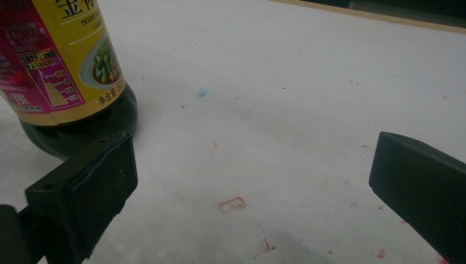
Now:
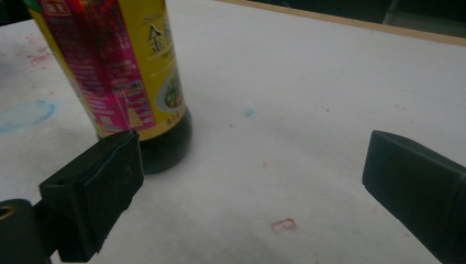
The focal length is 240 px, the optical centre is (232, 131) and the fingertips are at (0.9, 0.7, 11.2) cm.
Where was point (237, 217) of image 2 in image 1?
[183, 199]
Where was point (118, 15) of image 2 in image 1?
out of view
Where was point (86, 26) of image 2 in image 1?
out of view
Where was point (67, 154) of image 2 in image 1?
out of view
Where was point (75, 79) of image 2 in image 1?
out of view
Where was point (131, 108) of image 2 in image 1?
[48, 83]
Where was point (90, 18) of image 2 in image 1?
out of view
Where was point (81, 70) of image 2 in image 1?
out of view
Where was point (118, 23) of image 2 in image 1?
out of view
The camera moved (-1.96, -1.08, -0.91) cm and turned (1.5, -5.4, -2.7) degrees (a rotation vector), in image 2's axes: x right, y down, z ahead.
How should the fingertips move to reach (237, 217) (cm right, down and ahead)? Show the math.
Match in image 1: (183, 199)
Lens distortion: small
Corrected for the turn = (183, 199) rotated by (-1.5, 5.4, 2.7) degrees = (203, 203)
Disparity in x = 203 − 237 = -34 px
Pixels from centre = 203 − 232 = -29 px
Depth = (focal length × move right − pixels from centre × move ahead) ÷ disparity = (240 × (-1.96) − (-29) × (-0.91)) ÷ (-34) = (-470.4 − 26.39) ÷ (-34) = -496.79 ÷ (-34) = 14.6 cm
Right of the camera = (x − centre x) × depth ÷ focal length = (237 − 232) × 14.6 ÷ 240 = 0.3 cm
Down from the camera = (y − centre y) × depth ÷ focal length = (217 − 131) × 14.6 ÷ 240 = 5.2 cm
Offset = (right, down, depth) − fingertips = (0.3, 5.2, 14.6) − (0.9, 0.7, 11.2) = (-0.6, 4.5, 3.4) cm
Between the fingers? no
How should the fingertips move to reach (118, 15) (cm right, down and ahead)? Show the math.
Match in image 1: out of view, so can't triangulate
Depth by eye ≈ 10.0 cm
Right of the camera = (x − centre x) × depth ÷ focal length = (118 − 232) × 10.0 ÷ 240 = -4.8 cm
Down from the camera = (y − centre y) × depth ÷ focal length = (15 − 131) × 10.0 ÷ 240 = -4.8 cm
Offset = (right, down, depth) − fingertips = (-4.8, -4.8, 10.0) − (0.9, 0.7, 11.2) = (-5.7, -5.5, -1.2) cm
Between the fingers? no
